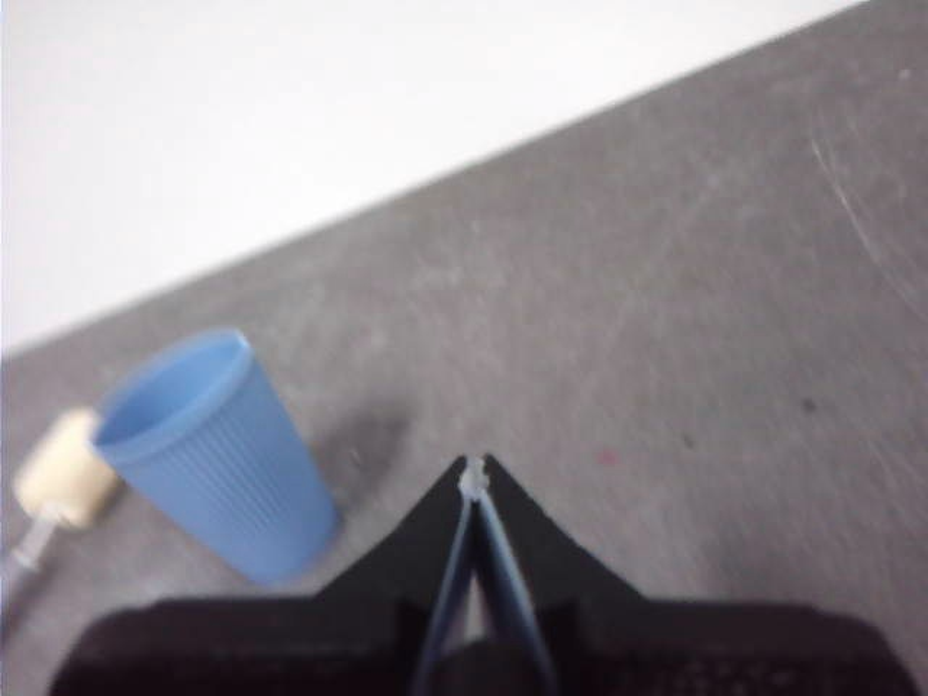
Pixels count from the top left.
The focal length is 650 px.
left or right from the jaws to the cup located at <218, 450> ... Left
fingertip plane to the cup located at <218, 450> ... 13.2 centimeters
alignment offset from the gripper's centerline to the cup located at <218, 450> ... Left by 11.0 centimeters / down by 7.2 centimeters
